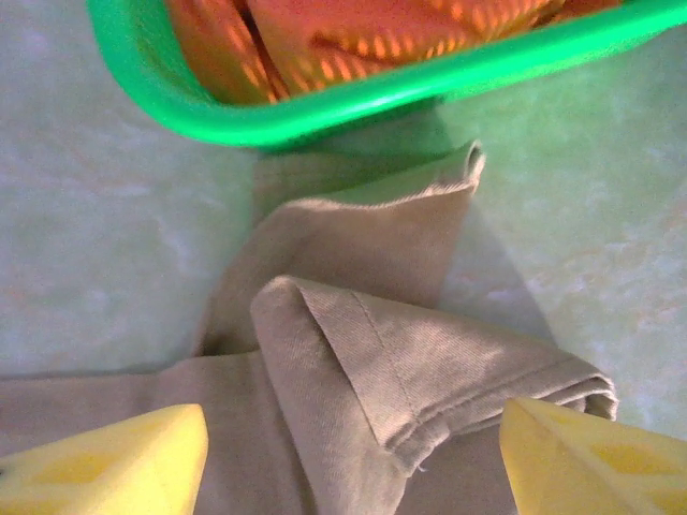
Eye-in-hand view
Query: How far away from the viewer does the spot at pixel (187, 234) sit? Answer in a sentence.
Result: The spot at pixel (187, 234) is at a depth of 0.263 m.
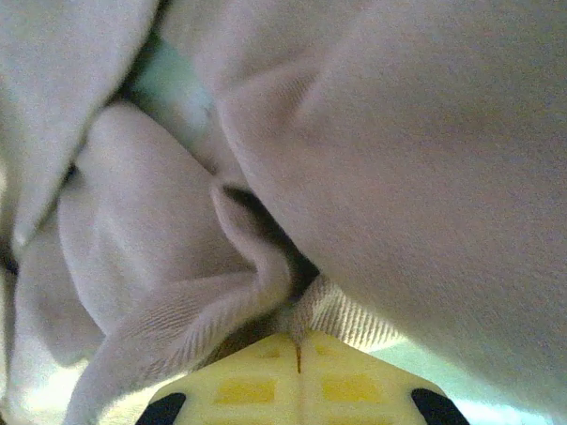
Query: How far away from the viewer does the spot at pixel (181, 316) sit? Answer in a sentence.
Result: The spot at pixel (181, 316) is at a depth of 0.109 m.
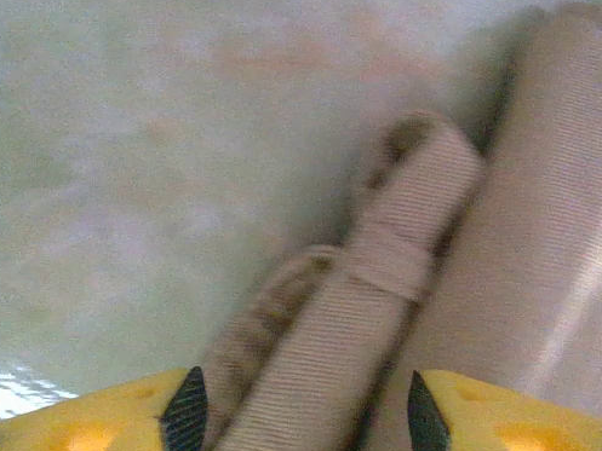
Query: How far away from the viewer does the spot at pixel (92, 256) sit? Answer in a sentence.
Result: The spot at pixel (92, 256) is at a depth of 0.113 m.
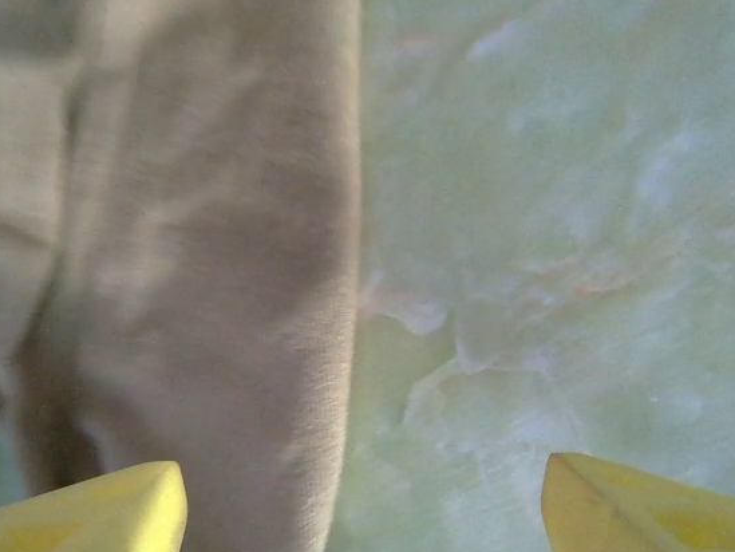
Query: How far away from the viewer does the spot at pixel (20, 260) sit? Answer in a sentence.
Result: The spot at pixel (20, 260) is at a depth of 0.201 m.
